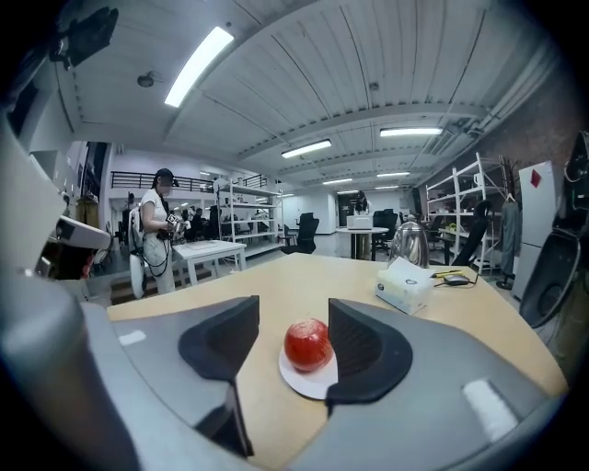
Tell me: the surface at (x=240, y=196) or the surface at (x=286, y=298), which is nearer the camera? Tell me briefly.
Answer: The nearer one is the surface at (x=286, y=298).
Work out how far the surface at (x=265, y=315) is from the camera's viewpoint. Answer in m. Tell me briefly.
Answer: About 0.32 meters.
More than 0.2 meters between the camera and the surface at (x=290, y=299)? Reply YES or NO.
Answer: YES.
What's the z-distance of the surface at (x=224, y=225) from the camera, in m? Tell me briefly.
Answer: It's roughly 3.39 meters from the lens.
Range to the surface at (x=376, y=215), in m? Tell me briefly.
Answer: It's roughly 3.56 meters from the lens.
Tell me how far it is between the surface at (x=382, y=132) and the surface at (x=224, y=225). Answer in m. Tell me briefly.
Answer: About 4.05 meters.
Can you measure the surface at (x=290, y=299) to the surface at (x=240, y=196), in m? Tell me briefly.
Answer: Roughly 3.39 meters in a straight line.
